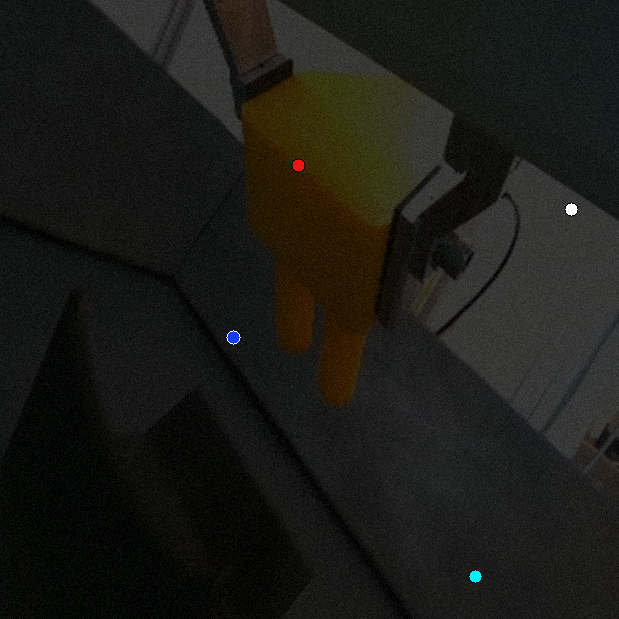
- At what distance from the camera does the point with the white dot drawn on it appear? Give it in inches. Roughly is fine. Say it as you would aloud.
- Nineteen inches
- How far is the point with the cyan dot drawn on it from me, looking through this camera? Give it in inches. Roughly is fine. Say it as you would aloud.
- Twelve inches
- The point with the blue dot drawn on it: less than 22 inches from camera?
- Yes
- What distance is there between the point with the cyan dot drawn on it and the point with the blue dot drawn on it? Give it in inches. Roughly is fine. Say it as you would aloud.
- Eleven inches
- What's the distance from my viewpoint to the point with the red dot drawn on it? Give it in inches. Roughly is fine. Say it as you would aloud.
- Five inches
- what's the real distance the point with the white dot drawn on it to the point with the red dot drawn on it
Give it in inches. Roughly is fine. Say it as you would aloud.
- Twenty inches
